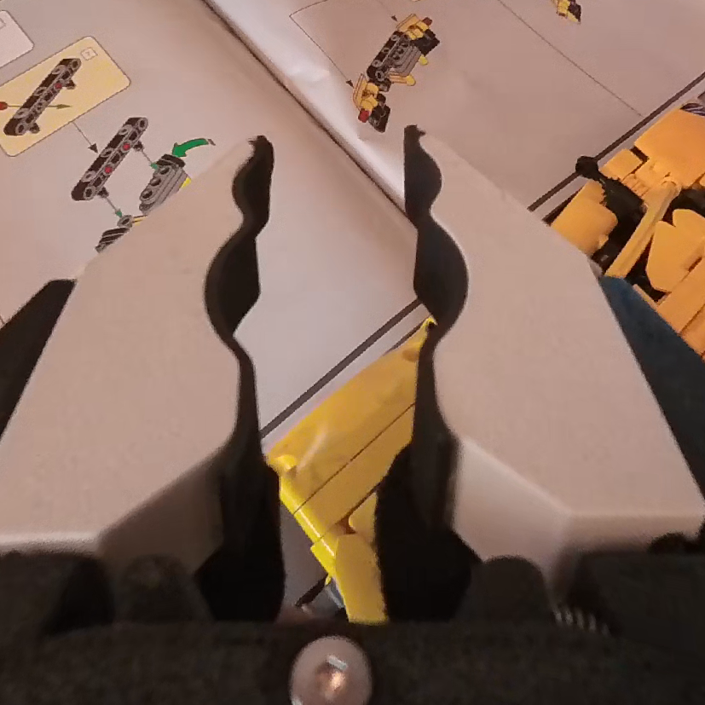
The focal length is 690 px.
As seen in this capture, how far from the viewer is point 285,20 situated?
250 millimetres

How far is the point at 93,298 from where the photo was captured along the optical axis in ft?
0.30

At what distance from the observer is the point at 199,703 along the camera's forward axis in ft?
0.18

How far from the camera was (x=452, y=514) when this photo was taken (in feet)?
0.28

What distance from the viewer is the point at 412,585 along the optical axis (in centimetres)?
17.2

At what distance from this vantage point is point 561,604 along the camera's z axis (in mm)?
72

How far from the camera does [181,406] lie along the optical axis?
0.08 metres

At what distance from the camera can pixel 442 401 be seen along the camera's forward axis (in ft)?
0.26
